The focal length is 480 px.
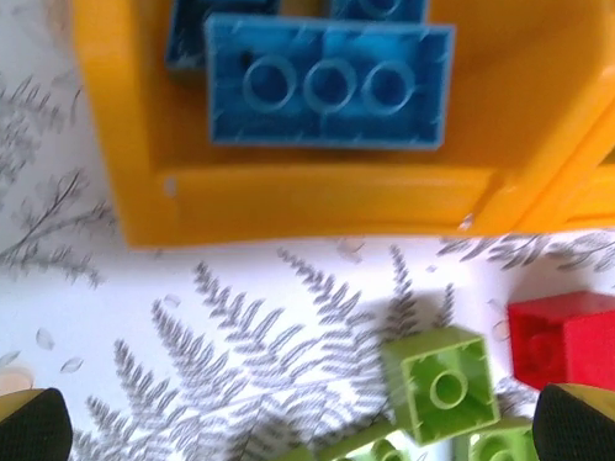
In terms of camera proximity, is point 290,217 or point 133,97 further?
point 290,217

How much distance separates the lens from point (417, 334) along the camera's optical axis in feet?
0.60

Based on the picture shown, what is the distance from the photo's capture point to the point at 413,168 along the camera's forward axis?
0.445 feet

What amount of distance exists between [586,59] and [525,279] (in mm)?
104

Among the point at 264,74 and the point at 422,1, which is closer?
the point at 264,74

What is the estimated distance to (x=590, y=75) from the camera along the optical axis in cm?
11.4

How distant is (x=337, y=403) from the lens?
0.18 metres

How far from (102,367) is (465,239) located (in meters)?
0.14

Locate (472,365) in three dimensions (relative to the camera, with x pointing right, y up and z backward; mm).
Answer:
(58, -48, -171)

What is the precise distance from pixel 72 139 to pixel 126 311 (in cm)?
6.0

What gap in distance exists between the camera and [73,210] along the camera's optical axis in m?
0.15

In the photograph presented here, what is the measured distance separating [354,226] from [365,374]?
67mm

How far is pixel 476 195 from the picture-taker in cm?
14.4

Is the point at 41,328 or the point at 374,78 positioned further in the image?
the point at 41,328

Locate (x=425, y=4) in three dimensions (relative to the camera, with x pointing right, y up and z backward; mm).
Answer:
(37, 72, -153)

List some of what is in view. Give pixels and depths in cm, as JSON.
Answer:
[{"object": "square lime green brick", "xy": [441, 383], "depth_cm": 17.1}, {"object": "long blue brick", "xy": [324, 85], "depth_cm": 12.8}, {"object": "floral-patterned table", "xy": [16, 245], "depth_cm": 15.2}, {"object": "loose red brick", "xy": [583, 338], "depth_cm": 16.7}]

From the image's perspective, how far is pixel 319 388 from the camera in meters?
0.18

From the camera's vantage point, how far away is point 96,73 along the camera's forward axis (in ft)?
0.29
